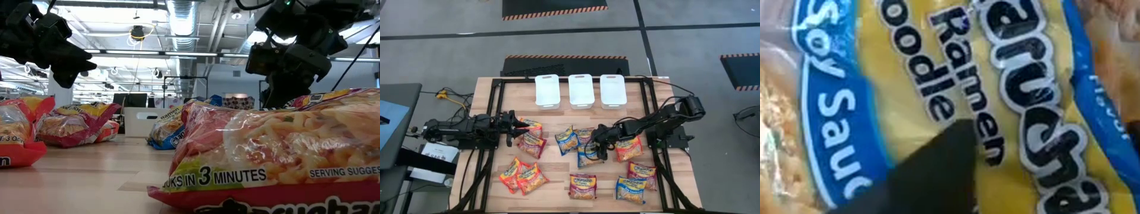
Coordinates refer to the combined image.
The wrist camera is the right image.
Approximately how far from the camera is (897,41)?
101 millimetres

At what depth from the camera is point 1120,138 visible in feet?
0.285

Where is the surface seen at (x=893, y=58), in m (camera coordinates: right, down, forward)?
(-0.011, -0.010, 0.101)

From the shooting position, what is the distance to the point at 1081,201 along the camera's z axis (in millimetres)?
87

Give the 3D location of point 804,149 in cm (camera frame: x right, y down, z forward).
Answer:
(-3.2, 0.9, 11.0)

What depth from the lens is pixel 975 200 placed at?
0.095 m

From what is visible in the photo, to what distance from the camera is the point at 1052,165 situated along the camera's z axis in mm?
89

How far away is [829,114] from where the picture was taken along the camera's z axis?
0.353 ft

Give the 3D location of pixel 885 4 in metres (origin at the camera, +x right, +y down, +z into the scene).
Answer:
(-0.014, -0.022, 0.102)

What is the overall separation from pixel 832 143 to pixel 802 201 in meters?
0.015

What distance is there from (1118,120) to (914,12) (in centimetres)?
4.7

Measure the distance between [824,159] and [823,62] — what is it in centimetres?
2.1

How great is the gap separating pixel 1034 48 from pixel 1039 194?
1.10 inches

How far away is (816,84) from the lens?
4.32 inches

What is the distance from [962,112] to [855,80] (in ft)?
0.085

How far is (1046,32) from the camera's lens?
0.298 ft

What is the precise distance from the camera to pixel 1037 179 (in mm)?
90
